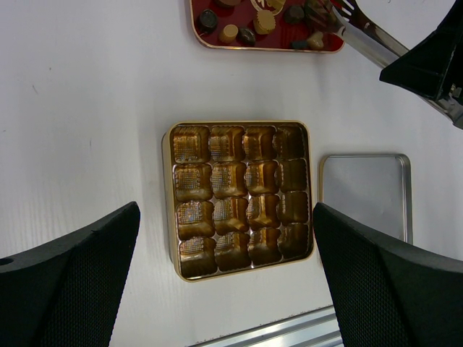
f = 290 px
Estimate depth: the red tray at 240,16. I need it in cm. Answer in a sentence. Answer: From the lens, the red tray is about 38.9 cm away.
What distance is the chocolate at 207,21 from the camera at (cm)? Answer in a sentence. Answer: The estimated depth of the chocolate at 207,21 from the camera is 36.1 cm.
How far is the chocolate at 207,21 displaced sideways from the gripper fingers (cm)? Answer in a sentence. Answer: To line the gripper up with the chocolate at 207,21, it needs to move 2.5 cm to the left.
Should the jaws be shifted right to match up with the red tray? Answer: Yes.
